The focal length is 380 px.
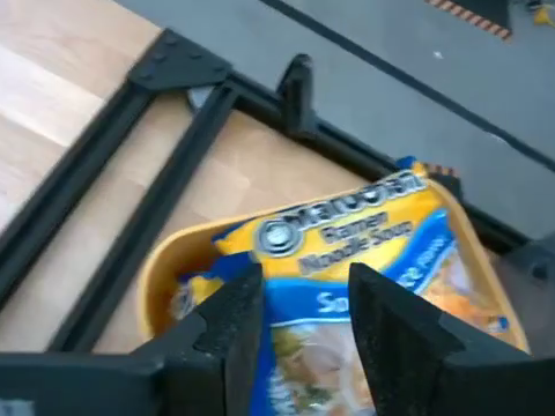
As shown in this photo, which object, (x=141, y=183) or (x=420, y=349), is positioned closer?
(x=420, y=349)

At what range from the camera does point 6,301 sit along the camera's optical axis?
20.8 centimetres

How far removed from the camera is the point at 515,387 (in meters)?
0.043

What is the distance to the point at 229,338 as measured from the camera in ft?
0.208

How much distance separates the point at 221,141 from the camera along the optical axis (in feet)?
0.977

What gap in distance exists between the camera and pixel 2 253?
8.07 inches

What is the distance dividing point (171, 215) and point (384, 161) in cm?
17.9

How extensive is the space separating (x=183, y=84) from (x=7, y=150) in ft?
0.412

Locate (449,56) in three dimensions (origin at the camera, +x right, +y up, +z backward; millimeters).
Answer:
(859, 762, -1891)

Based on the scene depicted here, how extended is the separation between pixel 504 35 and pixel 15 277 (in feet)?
8.581

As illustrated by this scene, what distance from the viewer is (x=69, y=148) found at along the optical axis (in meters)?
0.237

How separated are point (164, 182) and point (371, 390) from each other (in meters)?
0.198

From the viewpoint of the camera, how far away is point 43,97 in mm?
261

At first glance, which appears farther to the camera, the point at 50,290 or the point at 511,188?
the point at 511,188

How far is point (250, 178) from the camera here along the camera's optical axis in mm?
295

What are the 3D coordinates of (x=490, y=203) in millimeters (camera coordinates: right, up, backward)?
(910, 17, -1610)
